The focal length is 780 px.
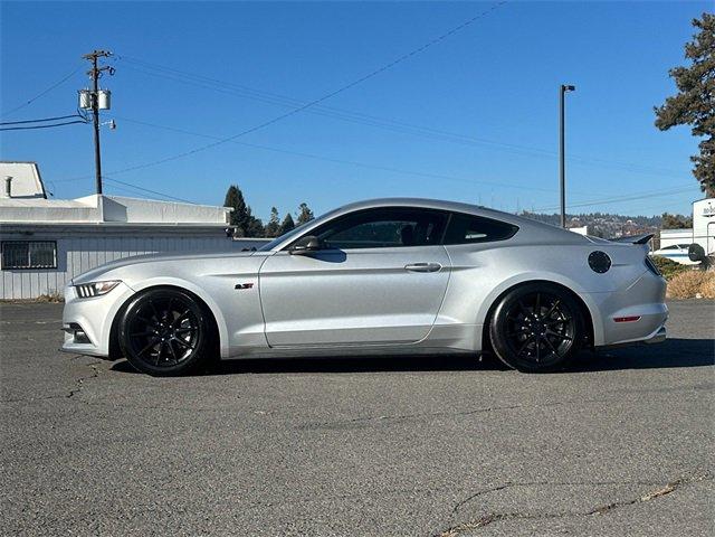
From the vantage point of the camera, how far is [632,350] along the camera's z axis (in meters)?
7.75

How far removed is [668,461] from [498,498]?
1.09 metres

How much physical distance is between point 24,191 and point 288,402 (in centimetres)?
3621

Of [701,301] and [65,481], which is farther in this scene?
[701,301]

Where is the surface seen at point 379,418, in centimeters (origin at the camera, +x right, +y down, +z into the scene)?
(14, 93, 486)

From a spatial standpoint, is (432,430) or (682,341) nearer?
(432,430)

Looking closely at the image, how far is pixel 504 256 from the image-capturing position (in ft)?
20.8

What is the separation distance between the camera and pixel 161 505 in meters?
3.45

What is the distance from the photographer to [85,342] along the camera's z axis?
20.6 feet

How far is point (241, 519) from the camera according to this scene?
3285 mm

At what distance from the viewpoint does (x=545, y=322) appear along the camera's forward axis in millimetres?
6273

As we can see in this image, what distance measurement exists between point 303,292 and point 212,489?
2.66m

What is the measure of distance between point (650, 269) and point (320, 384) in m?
2.94

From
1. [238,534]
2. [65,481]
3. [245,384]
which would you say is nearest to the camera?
[238,534]

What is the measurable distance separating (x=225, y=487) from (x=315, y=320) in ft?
8.43

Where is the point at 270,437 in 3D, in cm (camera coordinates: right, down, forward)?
(-49, 96, 446)

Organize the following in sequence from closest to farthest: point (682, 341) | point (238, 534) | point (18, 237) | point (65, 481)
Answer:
point (238, 534), point (65, 481), point (682, 341), point (18, 237)

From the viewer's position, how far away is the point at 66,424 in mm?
4801

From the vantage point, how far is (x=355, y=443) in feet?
14.3

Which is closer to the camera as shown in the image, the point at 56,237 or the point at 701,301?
the point at 701,301

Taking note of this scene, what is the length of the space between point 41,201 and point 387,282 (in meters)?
25.6

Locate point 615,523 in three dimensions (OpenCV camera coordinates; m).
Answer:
(1.07, 1.06, 3.25)

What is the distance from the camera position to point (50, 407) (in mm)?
5250
